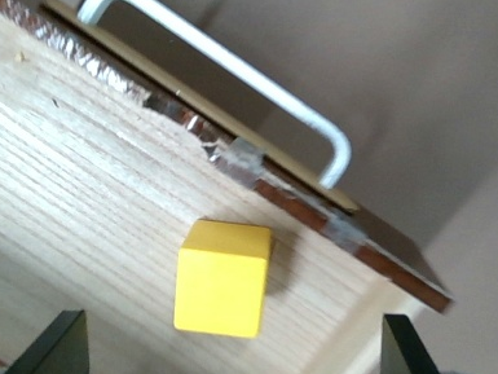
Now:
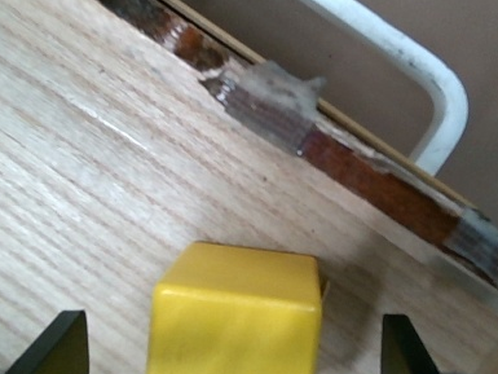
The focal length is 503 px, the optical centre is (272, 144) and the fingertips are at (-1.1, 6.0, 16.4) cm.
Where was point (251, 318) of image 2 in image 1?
[231, 265]
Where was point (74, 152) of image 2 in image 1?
[124, 166]
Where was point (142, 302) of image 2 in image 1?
[168, 254]
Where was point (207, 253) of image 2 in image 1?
[206, 227]
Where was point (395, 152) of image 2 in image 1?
[308, 176]
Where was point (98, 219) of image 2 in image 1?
[139, 206]
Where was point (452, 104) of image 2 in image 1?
[341, 150]
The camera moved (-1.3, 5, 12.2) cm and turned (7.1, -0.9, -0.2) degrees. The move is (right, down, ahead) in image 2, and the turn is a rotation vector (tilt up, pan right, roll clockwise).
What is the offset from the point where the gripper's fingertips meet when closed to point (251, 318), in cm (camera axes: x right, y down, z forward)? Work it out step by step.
Match in image 1: (231, 265)
Lens distortion: small
Without the rotation = (231, 265) rotated by (-7.1, 0.9, 0.2) degrees = (237, 333)
Shift in y = 333 - 318 = 15 px
Pixels from centre = 333 - 144 = 189 px
Depth = (focal length * move down - pixels from centre * move ahead) / shift = (503 * 5 - 189 * 12.2) / 15 = (2515 - 2305.8) / 15 = 209.2 / 15 = 13.9 cm
Right of the camera = (x - centre x) * depth / focal length = (251 - 272) * 13.9 / 503 = -0.6 cm
Down from the camera = (y - centre y) * depth / focal length = (318 - 144) * 13.9 / 503 = 4.8 cm
From the fingertips = (right, down, depth) - fingertips = (-0.6, 4.8, 13.9) - (-1.1, 6.0, 16.4) = (0.5, -1.2, -2.5) cm
Between the fingers? maybe
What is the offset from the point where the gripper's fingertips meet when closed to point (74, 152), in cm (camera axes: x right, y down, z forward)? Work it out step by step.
Match in image 1: (124, 166)
Lens distortion: small
Without the rotation = (124, 166) rotated by (-7.1, 0.9, 0.2) degrees = (130, 228)
Shift in y = 228 - 152 = 76 px
Pixels from centre = 228 - 144 = 84 px
Depth = (focal length * move down - pixels from centre * move ahead) / shift = (503 * 5 - 84 * 12.2) / 76 = (2515 - 1024.8) / 76 = 1490.2 / 76 = 19.6 cm
Right of the camera = (x - centre x) * depth / focal length = (74 - 272) * 19.6 / 503 = -7.7 cm
Down from the camera = (y - centre y) * depth / focal length = (152 - 144) * 19.6 / 503 = 0.3 cm
From the fingertips = (right, down, depth) - fingertips = (-7.7, 0.3, 19.6) - (-1.1, 6.0, 16.4) = (-6.6, -5.7, 3.2) cm
Between the fingers? no
